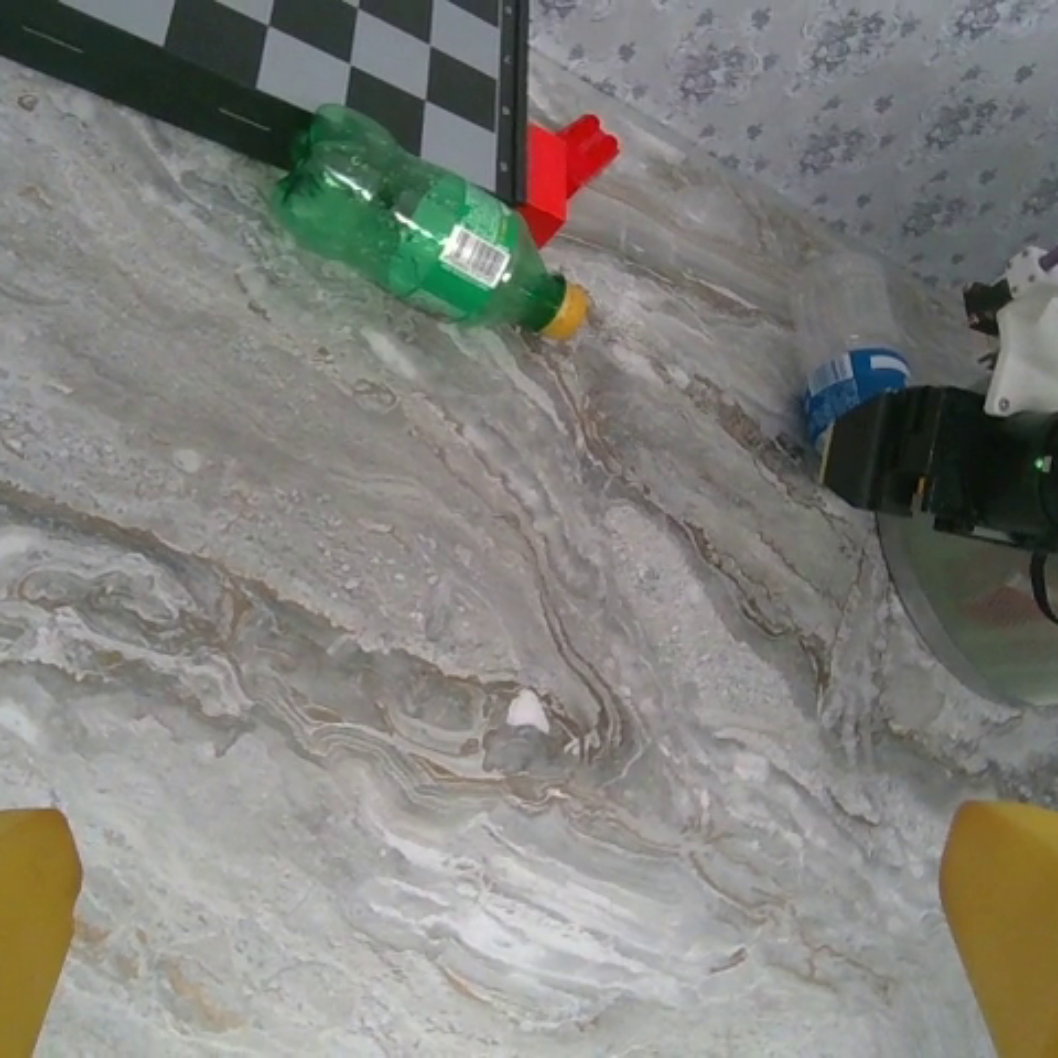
the green bottle width, estimated:
60 millimeters.
object length the green bottle:
160 millimeters.
the checkerboard near 234,71 distance to camera:
373 millimeters.
